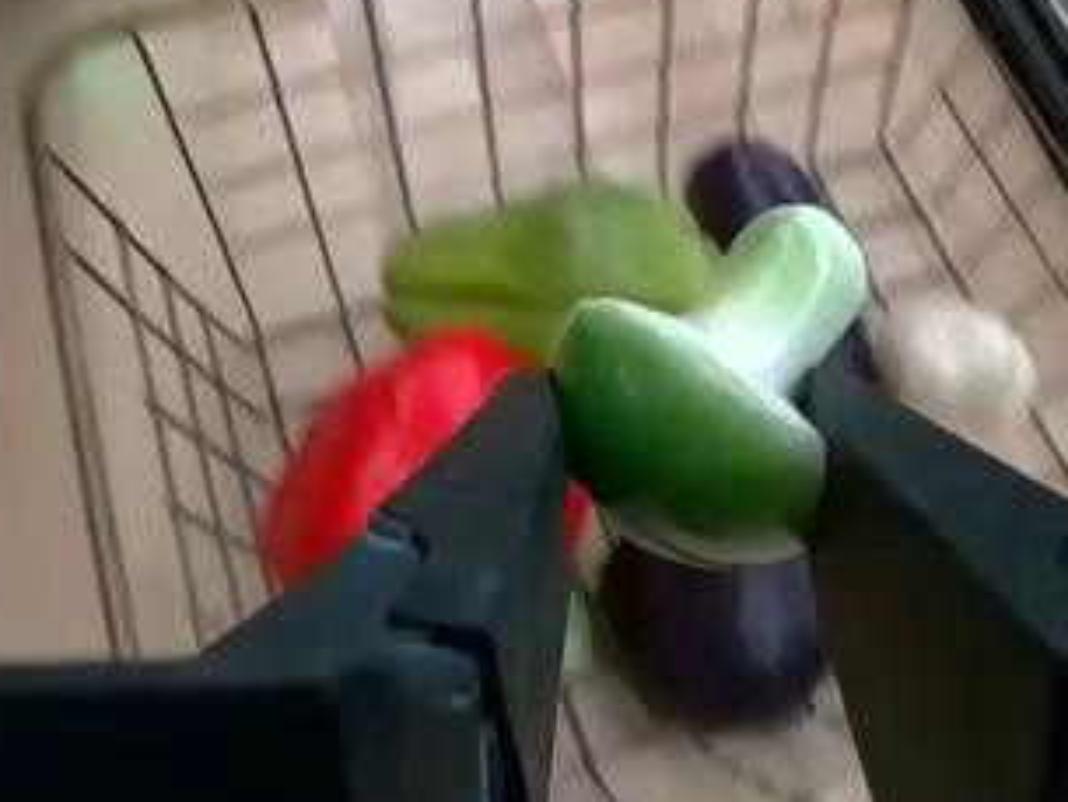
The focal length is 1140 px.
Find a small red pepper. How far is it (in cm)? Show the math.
Location: (404, 404)
Edge pixels: (265, 544), (484, 333)
Span in pixels = √((484 - 265)² + (544 - 333)²) = 304 px
Real span ≈ 7.8 cm
Distance from the camera = focal length × real span / span in pixels = 1140 × 7.8 / 304 = 29.2 cm
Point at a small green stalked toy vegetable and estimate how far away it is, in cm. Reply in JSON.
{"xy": [698, 457], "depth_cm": 9.1}
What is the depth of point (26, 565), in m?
0.33
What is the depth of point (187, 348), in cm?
37.2
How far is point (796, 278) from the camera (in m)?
0.11
